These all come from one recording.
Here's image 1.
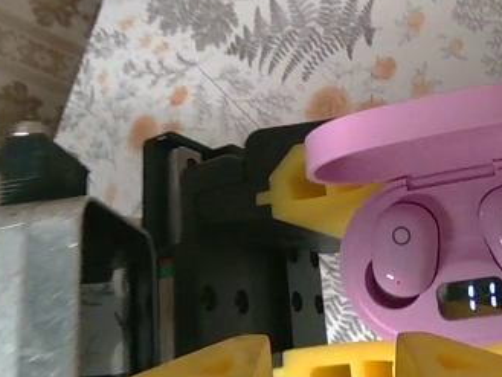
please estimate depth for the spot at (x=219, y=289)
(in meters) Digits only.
0.167
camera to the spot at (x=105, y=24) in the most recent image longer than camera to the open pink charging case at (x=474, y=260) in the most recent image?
yes
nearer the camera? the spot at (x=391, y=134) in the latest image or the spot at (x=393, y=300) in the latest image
spot at (x=391, y=134) in the latest image
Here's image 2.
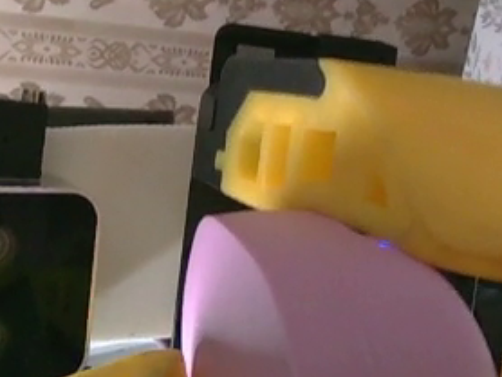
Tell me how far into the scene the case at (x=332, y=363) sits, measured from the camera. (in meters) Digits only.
0.073
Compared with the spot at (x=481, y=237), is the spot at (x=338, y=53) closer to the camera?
no
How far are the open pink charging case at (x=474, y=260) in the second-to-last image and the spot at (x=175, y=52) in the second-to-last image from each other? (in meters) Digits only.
0.515
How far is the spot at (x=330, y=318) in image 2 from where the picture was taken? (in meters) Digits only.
0.075
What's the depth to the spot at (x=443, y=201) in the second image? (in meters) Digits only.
0.088
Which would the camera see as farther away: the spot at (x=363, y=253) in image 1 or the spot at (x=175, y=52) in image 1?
spot at (x=175, y=52) in image 1
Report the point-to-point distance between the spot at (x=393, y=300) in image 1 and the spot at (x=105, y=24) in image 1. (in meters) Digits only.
0.627
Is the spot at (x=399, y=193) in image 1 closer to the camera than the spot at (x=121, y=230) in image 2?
yes
